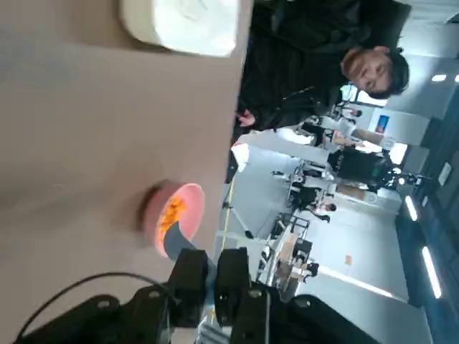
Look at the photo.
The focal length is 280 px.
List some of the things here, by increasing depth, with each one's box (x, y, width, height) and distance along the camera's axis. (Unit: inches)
- white plastic container: [120, 0, 120, 57]; 14.5 in
- orange food pieces: [158, 196, 29, 46]; 20.6 in
- pink bowl: [143, 181, 61, 76]; 21.2 in

